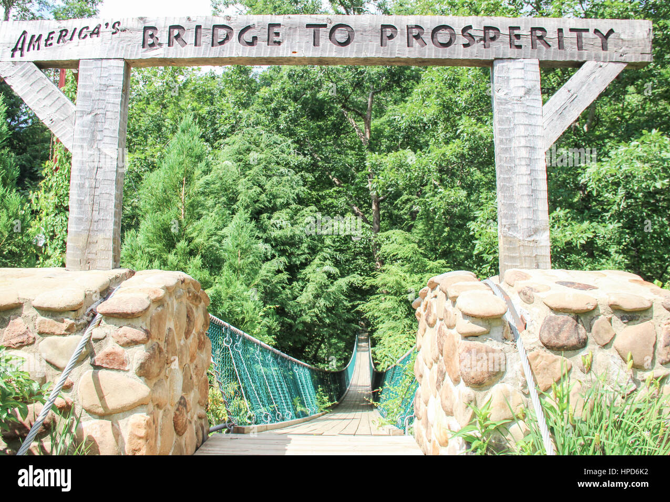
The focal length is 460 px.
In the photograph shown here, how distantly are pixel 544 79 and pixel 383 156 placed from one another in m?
3.61

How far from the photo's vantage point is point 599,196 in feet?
19.1

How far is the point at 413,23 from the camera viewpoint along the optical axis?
2.27 meters

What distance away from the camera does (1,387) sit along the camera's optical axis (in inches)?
48.9

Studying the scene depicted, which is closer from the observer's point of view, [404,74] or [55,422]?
[55,422]

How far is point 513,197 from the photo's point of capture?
2154 millimetres

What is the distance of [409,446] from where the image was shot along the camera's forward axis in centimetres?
213

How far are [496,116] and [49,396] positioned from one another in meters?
2.14

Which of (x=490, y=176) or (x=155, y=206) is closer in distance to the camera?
(x=155, y=206)

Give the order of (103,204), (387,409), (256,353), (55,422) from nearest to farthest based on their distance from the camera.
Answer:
(55,422) < (103,204) < (256,353) < (387,409)

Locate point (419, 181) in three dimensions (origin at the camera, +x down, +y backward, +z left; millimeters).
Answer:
(-1220, -8108, -1473)

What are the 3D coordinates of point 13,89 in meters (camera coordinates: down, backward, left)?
(-0.79, -2.26, 1.57)

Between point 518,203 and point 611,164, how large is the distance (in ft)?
11.4

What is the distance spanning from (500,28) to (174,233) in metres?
4.49

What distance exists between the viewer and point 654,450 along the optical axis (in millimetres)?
1345

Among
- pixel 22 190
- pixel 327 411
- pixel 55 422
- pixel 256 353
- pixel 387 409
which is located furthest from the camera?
pixel 22 190

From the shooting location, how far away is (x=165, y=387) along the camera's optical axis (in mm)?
1632

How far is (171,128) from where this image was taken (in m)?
11.9

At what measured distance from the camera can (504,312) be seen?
5.11ft

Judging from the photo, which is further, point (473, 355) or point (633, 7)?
point (633, 7)

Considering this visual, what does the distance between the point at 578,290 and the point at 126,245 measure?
5407 millimetres

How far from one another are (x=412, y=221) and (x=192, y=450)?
9.10 metres

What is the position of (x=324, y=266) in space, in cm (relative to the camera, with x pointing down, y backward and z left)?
(32, -948, 22)
